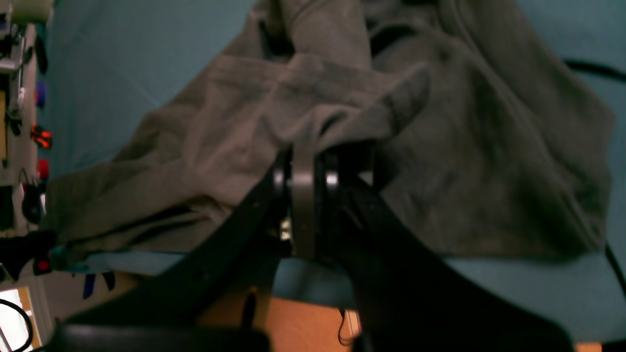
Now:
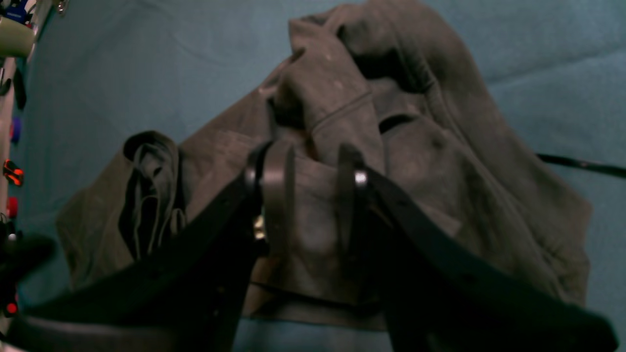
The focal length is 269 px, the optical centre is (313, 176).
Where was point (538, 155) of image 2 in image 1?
[565, 62]
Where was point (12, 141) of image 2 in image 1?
[38, 105]
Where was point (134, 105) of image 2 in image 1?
[141, 56]
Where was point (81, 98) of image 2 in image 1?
[94, 55]
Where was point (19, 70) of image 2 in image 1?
[39, 36]
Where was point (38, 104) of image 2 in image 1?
[58, 67]
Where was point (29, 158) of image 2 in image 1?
[55, 120]
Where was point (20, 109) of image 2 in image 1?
[43, 74]
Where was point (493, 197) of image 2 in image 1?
[504, 107]
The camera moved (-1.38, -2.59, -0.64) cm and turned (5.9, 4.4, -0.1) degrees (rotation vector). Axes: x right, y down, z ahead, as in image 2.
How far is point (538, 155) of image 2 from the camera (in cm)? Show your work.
In image 1: (565, 62)
Lens distortion: small
With the camera's turn undone = (565, 62) rotated by (-5.9, -4.4, 0.1) degrees = (521, 100)
Disparity in y = 100 - 155 = -55 px
Pixels from centre = 100 - 176 = -76 px
Depth = (focal length × move down - pixels from centre × move ahead) / disparity = (269 × (-2.59) - (-76) × (-0.64)) / (-55) = (-696.71 - 48.64) / (-55) = -745.35 / (-55) = 13.6 cm
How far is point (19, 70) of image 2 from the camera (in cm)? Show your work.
In image 1: (39, 36)
Lens distortion: too large to triangulate
Estimated depth ≈ 59.8 cm
